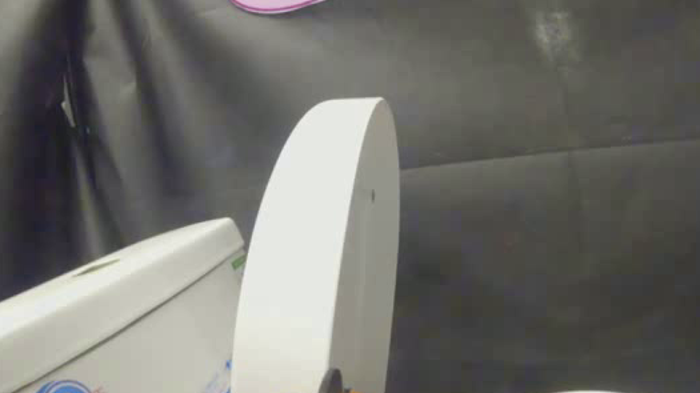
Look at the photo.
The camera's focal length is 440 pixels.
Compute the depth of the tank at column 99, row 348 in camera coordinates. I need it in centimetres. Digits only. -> 22.1
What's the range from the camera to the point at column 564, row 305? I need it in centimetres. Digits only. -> 60.5
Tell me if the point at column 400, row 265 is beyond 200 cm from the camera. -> No.
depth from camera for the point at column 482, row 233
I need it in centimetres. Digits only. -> 63.0
